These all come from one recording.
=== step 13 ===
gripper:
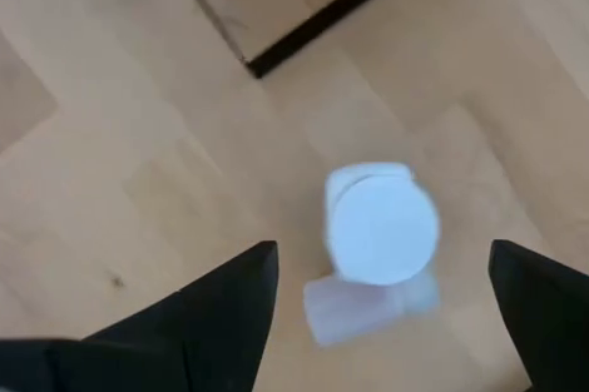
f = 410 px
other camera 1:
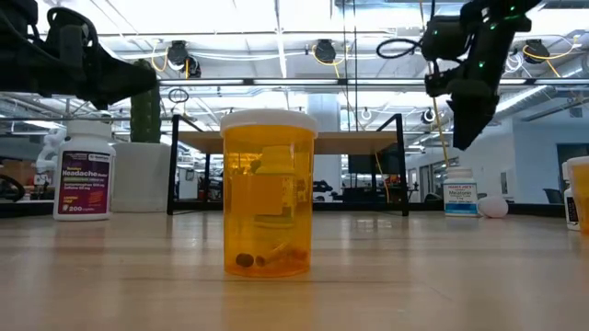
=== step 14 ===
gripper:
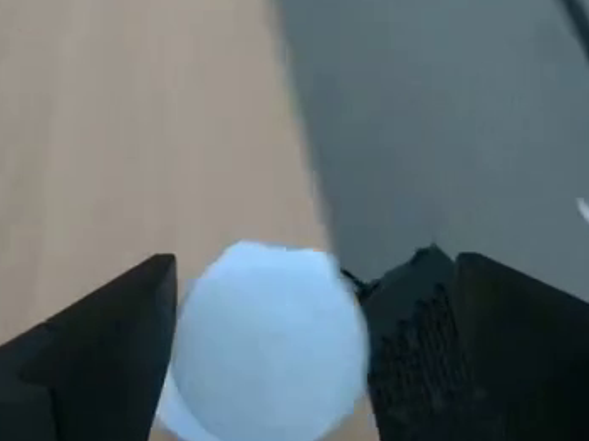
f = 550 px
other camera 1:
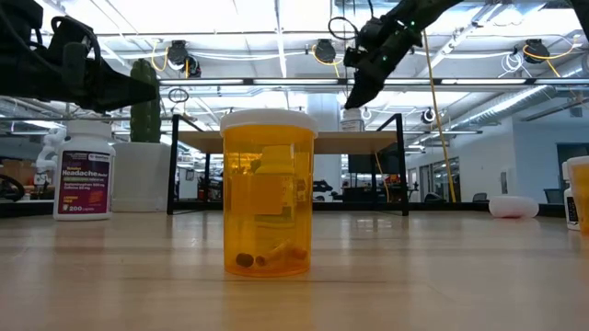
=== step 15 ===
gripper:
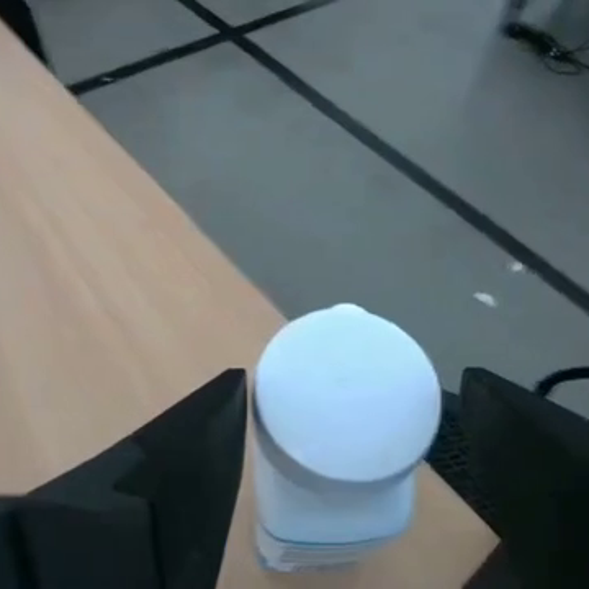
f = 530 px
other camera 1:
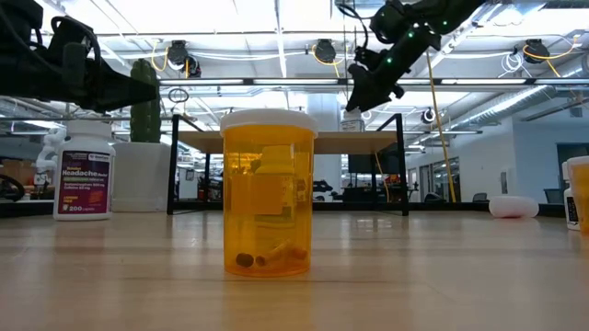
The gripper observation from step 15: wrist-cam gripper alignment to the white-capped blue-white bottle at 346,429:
0.2 cm left, 0.5 cm down.
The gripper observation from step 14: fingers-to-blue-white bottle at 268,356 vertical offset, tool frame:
1.4 cm down.
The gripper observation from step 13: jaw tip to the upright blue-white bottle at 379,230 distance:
3.6 cm.
